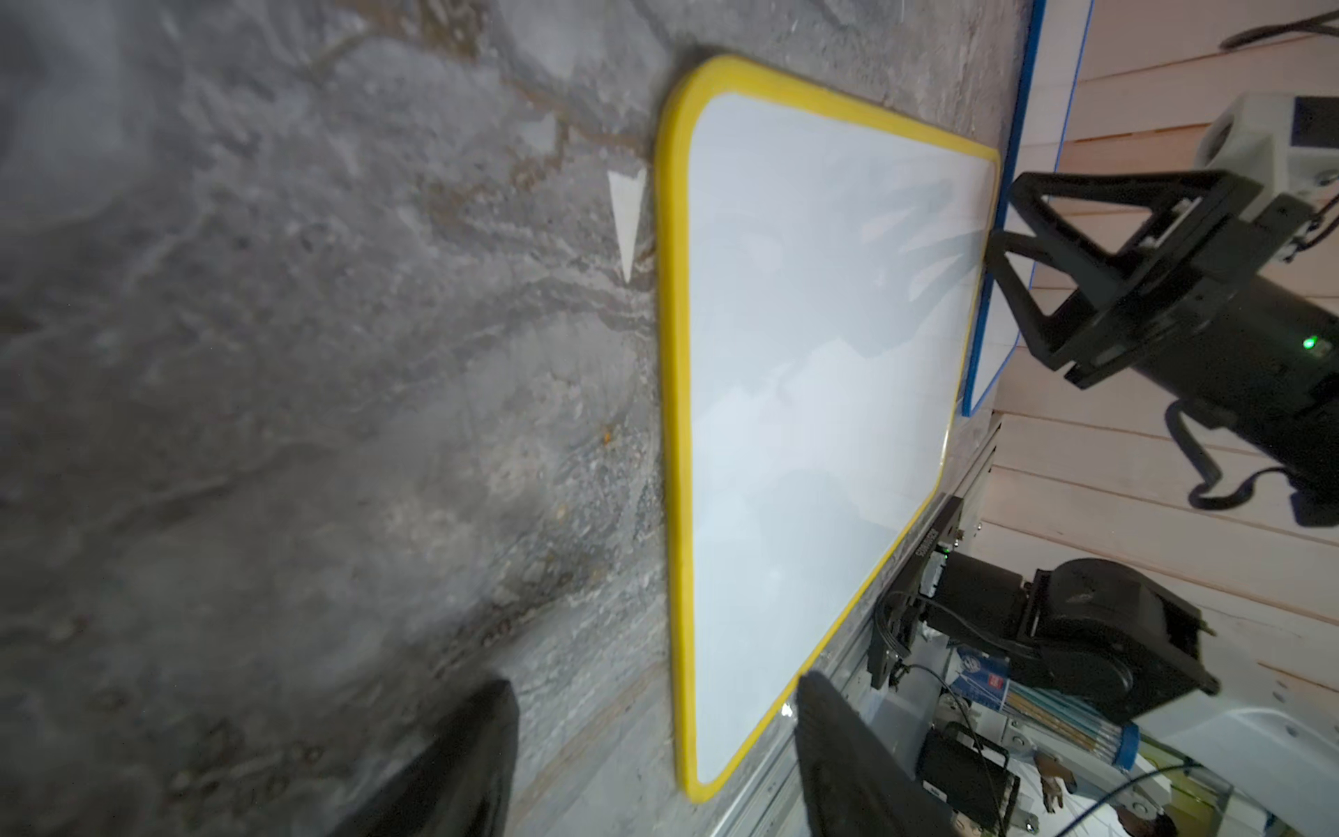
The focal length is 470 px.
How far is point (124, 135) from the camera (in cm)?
4.6
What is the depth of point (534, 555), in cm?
9.4
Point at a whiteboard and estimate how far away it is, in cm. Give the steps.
Position in the image: (830, 207)
Edge pixels: (708, 797), (841, 96)
Size in the image = √((841 − 708)² + (797 − 96)²) = 714 px
Actual size ≈ 22.8 cm
Depth = focal length × actual size / size in the image = 470 × 22.8 / 714 = 15.0 cm
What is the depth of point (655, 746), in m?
0.143
